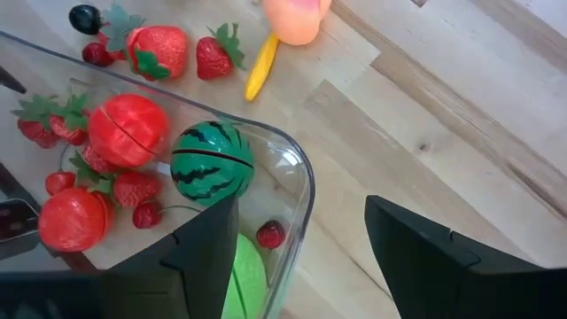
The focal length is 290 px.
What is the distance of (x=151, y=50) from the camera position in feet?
0.723

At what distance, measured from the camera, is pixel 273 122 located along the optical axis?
24.4cm

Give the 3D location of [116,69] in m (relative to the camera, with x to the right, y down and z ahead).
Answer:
(-0.155, -0.083, 0.267)

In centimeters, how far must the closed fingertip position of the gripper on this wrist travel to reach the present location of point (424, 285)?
4.7

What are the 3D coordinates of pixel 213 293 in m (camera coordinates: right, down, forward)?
(-0.018, 0.035, 0.075)

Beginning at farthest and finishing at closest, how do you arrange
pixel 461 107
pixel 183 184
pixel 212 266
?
1. pixel 461 107
2. pixel 183 184
3. pixel 212 266

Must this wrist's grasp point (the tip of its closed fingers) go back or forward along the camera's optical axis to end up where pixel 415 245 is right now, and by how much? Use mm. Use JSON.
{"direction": "back", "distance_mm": 34}

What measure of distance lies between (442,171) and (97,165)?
0.279 meters

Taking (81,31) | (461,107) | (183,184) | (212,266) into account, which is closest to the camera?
(212,266)

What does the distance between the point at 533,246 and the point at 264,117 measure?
8.92 inches

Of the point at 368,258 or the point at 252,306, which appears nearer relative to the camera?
the point at 252,306

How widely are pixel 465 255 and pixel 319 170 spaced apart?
17.6 cm

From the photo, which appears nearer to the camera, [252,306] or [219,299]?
[219,299]

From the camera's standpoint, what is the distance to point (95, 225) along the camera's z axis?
0.762 ft

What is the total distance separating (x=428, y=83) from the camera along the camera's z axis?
8.73 inches

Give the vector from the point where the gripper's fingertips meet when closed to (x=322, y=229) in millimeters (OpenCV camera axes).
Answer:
(22, 40, 129)

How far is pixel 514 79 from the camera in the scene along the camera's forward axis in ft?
0.692

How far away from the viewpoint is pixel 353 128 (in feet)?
0.762

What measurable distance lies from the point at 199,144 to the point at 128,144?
57 millimetres

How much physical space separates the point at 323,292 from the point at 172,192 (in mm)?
157

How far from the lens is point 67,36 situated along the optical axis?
27.7 centimetres

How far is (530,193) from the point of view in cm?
21.0

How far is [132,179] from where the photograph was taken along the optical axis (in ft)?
0.785

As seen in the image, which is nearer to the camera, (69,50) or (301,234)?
(301,234)

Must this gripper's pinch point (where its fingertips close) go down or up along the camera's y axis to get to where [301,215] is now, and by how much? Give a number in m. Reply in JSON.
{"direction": "down", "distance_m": 0.029}

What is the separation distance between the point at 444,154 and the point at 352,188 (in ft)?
0.244

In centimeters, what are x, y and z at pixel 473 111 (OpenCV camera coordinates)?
(14.4, -3.6, 21.6)
